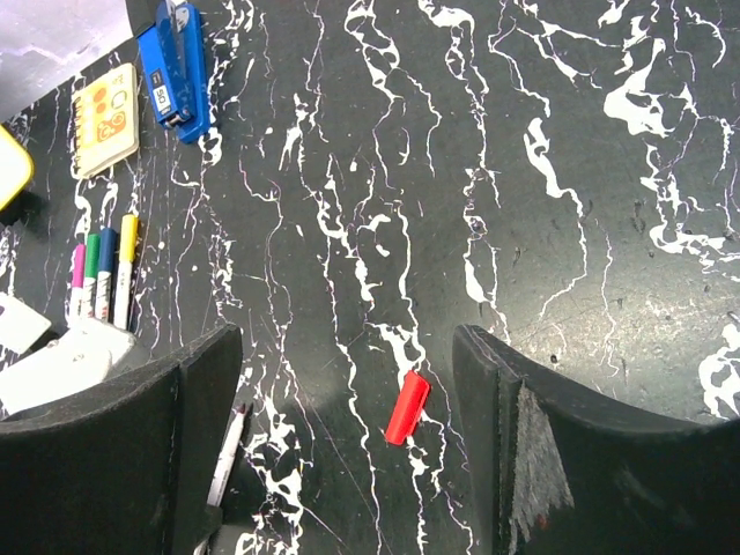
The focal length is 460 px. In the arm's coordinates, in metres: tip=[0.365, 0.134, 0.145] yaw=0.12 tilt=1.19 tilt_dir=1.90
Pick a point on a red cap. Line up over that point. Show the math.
Red cap: pixel (412, 398)
Going straight down, the gripper lands at: (457, 362)
Error right in the picture: about -0.025 m
Error up in the picture: about -0.020 m
Picture right, in the arm's axes = (cos(yaw), sin(yaw)) = (cos(0.12), sin(0.12)) = (0.993, 0.120)
Picture up, in the arm's axes = (-sin(yaw), cos(yaw)) = (-0.120, 0.993)
Move = error right * picture right + error up * picture up = -0.025 * (0.993, 0.120) + (-0.020) * (-0.120, 0.993) = (-0.022, -0.023) m
Goal = tip + move = (0.365, 0.134) + (-0.022, -0.023) = (0.343, 0.111) m
Distance to move = sqrt((-0.022)^2 + (-0.023)^2) = 0.032 m
Lined up before the move (within 0.02 m)? 0.032 >= 0.02, so no
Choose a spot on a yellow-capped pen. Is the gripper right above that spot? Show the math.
Yellow-capped pen: pixel (130, 226)
Going straight down, the gripper lands at: (457, 362)
Error right in the picture: about -0.282 m
Error up in the picture: about 0.130 m
Picture right, in the arm's axes = (cos(yaw), sin(yaw)) = (cos(0.12), sin(0.12)) = (0.993, 0.120)
Picture up, in the arm's axes = (-sin(yaw), cos(yaw)) = (-0.120, 0.993)
Move = error right * picture right + error up * picture up = -0.282 * (0.993, 0.120) + 0.130 * (-0.120, 0.993) = (-0.296, 0.095) m
Goal = tip + move = (0.365, 0.134) + (-0.296, 0.095) = (0.069, 0.229) m
Distance to move = sqrt((-0.296)^2 + 0.095^2) = 0.311 m
Lined up (within 0.02 m)? 0.311 >= 0.02, so no
